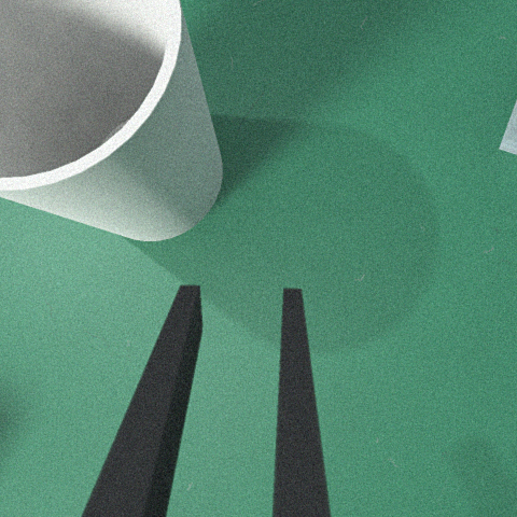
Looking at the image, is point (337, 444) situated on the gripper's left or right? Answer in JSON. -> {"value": "right"}
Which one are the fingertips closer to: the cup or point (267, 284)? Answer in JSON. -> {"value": "point (267, 284)"}
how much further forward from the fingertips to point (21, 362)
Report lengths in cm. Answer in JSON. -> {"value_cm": 6.7}
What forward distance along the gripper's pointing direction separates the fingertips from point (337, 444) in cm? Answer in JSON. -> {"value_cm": 3.9}
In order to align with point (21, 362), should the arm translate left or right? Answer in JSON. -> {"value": "left"}
